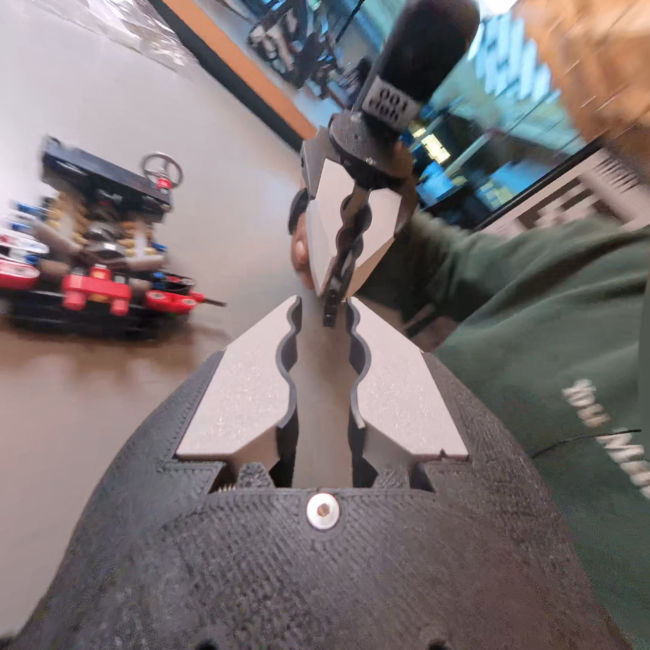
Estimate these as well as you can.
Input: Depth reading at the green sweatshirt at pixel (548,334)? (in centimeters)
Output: About 27.3 cm.
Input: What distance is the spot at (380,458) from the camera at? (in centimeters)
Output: About 7.0 cm.
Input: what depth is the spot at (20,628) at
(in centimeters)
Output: About 8.2 cm.
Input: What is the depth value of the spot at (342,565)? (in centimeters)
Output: About 4.4 cm.
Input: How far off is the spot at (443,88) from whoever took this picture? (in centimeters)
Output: About 457.7 cm.
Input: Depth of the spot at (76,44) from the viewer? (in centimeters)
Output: About 27.3 cm.
